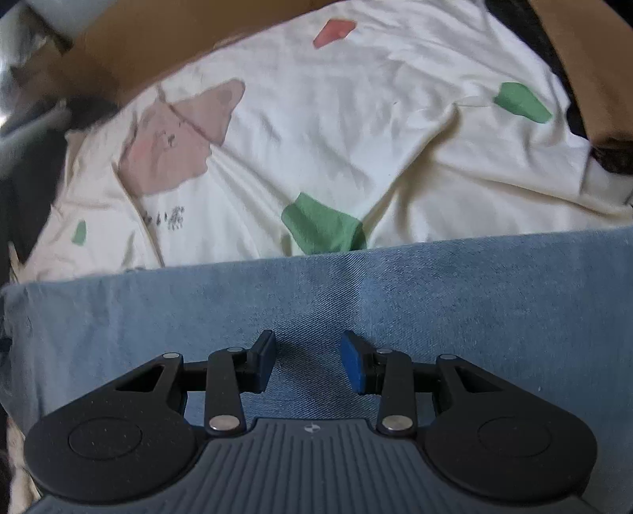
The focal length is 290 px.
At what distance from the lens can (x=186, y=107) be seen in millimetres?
323

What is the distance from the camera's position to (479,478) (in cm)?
3.7

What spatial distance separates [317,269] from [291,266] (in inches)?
0.64

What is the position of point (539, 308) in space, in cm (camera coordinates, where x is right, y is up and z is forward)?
(12.0, -2.1, 12.4)

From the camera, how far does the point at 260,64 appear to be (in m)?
0.305

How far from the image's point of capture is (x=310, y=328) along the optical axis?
0.164 metres

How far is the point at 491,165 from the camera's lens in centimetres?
16.8

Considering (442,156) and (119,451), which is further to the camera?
(442,156)

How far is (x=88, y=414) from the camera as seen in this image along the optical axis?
0.047 meters

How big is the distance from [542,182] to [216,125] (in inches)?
12.21

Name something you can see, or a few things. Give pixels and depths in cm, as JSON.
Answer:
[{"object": "jeans", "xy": [435, 300], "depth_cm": 14.5}, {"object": "cream sheet", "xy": [356, 130], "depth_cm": 22.0}]

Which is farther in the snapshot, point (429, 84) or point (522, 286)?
point (429, 84)

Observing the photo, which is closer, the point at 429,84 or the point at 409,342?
the point at 409,342

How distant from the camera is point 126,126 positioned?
0.370m

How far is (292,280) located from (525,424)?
0.468 feet

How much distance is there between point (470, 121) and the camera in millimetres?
189

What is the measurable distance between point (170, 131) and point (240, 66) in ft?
0.422

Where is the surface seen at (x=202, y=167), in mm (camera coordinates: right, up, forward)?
(-112, 100, 264)
